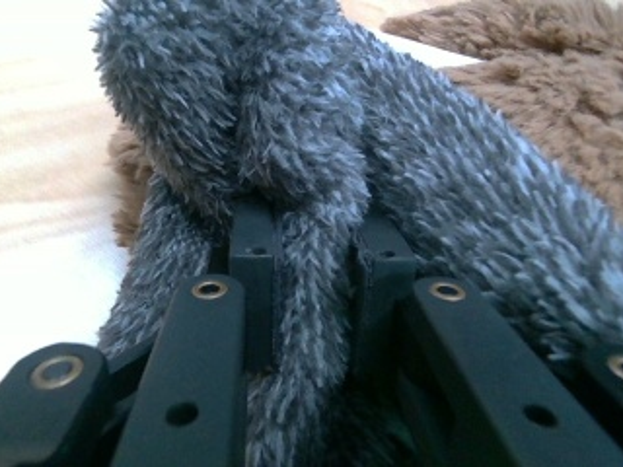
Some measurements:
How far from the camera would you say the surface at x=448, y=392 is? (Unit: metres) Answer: 0.062 m.
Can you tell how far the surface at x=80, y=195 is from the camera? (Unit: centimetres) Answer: 16.6 cm.
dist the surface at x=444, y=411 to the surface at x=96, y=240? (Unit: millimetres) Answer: 143 mm.
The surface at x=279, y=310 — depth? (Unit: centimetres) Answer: 8.7 cm.
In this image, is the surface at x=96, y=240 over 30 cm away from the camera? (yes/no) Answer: No.
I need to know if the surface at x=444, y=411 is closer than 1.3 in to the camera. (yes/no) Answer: No.
